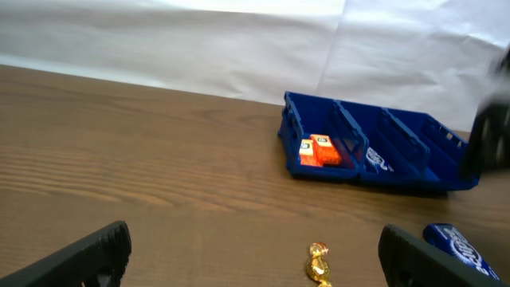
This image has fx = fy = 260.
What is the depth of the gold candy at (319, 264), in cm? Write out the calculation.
Physical size ≈ 2.1 cm
Edge pixels: (306, 266), (327, 264)
Size in pixels = sqrt((327 - 306)^2 + (266 - 264)^2) = 21 px
Distance from the camera = focal length * physical size / size in pixels = 260 * 2.1 / 21 = 26.0 cm
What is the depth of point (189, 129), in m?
0.460
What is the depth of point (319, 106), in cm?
48.4
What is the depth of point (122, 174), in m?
0.339
